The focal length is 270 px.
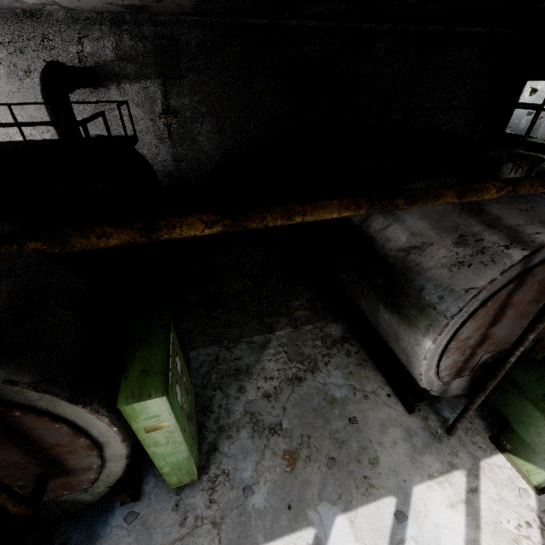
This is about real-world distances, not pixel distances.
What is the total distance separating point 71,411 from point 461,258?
4.87 m

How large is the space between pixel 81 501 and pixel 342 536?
141 inches

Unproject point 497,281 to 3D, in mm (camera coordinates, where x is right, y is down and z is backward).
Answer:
(2772, 110, -3354)

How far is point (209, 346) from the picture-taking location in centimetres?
645

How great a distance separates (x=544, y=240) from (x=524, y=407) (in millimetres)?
2697

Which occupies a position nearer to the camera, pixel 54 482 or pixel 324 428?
pixel 54 482

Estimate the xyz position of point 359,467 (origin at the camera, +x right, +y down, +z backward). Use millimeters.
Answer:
(1419, 3177, -4430)

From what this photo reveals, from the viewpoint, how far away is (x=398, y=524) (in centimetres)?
387

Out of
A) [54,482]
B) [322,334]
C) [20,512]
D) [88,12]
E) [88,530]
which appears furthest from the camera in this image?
[88,12]

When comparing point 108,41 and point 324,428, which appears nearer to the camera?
point 324,428

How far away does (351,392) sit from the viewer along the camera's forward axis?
548 cm

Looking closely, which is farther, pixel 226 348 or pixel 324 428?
pixel 226 348

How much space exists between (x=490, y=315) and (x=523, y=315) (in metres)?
0.73

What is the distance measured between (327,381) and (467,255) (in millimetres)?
3540

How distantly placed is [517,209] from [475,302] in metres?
1.47

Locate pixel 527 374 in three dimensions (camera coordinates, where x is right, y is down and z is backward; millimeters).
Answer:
(4051, 1616, -4328)

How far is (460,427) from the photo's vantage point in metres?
4.93

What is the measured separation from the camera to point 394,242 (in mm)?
4637

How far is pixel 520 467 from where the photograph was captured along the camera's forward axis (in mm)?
4379

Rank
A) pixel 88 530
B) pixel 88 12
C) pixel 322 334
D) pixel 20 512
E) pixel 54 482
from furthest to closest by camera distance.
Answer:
pixel 88 12 > pixel 322 334 > pixel 88 530 > pixel 54 482 > pixel 20 512

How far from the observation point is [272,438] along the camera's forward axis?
15.8 feet

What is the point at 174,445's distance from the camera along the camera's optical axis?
11.6 ft

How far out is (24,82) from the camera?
9.48m
